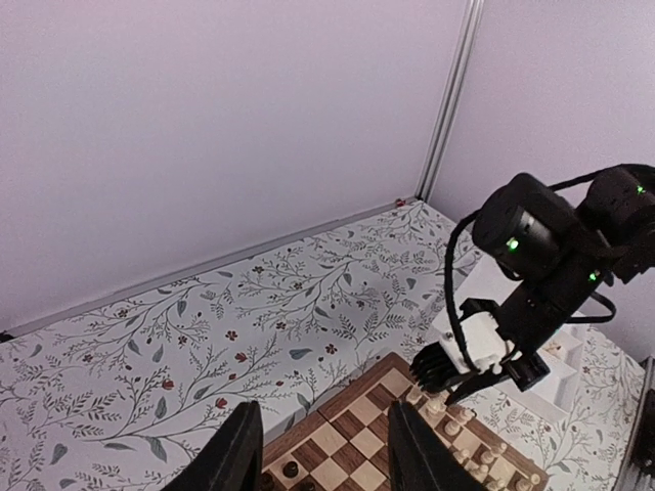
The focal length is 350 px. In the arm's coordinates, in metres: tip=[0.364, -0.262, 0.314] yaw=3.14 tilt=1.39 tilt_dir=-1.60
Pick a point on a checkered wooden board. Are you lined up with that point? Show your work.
Checkered wooden board: pixel (338, 445)
Where the gripper would land if lowered vertically: below the image
Gap right in the image ≈ 0.060 m
Gap up in the image ≈ 0.099 m
Image right, in the arm's axes = (cos(yaw), sin(yaw)) = (cos(3.14), sin(3.14)) = (-1.000, 0.002)
Image up, in the arm's axes = (-sin(yaw), cos(yaw)) = (-0.002, -1.000)
Move = gap right × image right + gap up × image up = 0.060 × (-1.000, 0.002) + 0.099 × (-0.002, -1.000) = (-0.060, -0.099) m
New position = tip + move = (0.364, -0.262) + (-0.060, -0.099) = (0.304, -0.361) m
Length of the move = √((-0.060)² + (-0.099)²) = 0.116 m
Lined up (within 0.02 m)? 0.116 ≥ 0.02, so no
